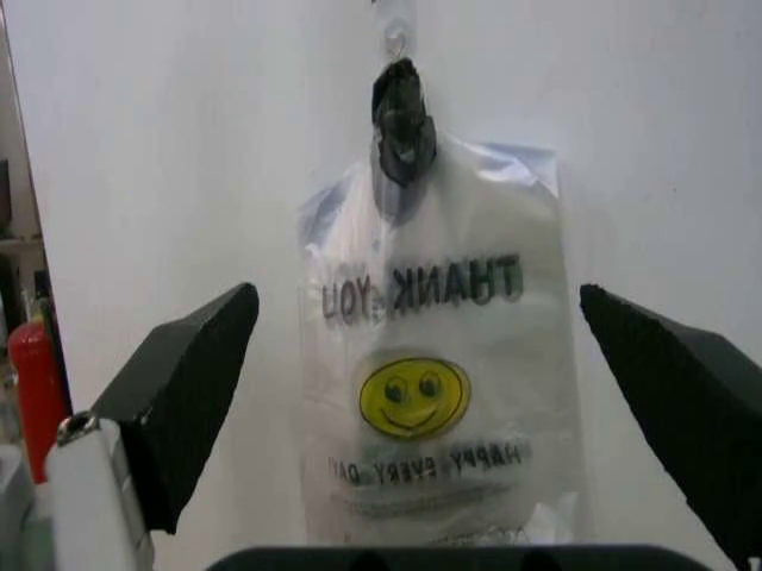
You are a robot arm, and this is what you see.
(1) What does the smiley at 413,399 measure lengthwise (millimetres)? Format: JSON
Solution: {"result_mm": 109}
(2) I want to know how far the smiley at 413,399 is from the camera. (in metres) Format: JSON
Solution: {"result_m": 0.382}
